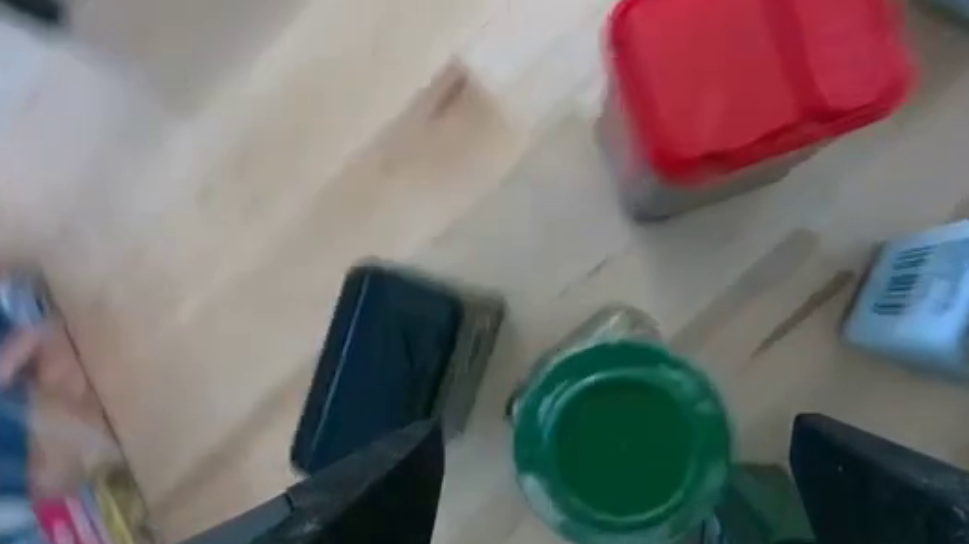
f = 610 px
Tell me how far into the scene the green-lidded jar near x=623, y=442 sits, measured from the camera. [centimetres] A rough figure will do.
Looks like 12 centimeters.

